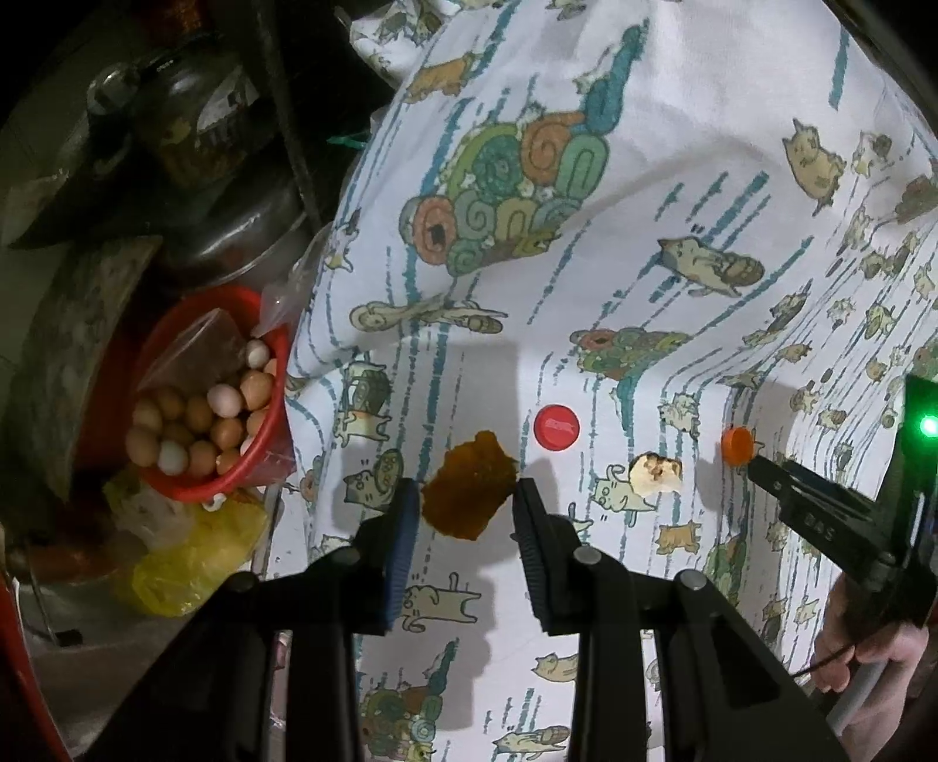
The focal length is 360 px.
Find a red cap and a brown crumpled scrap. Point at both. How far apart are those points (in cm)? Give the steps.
Red cap: at (556, 426), depth ≈ 23.3 cm
Brown crumpled scrap: at (469, 485), depth ≈ 12.5 cm
Offset in the image plane ≈ 6.0 cm
Depth offset = 23.3 - 12.5 = 10.8 cm
Distance = sqrt(offset in the image plane^2 + depth offset^2) = sqrt(6.0^2 + 10.8^2) = 12.4 cm
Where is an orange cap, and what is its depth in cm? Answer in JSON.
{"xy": [737, 445], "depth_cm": 22.8}
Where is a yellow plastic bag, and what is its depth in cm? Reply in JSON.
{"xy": [194, 556], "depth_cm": 28.6}
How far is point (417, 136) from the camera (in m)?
0.109
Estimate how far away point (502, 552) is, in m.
0.205
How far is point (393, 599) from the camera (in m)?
0.072
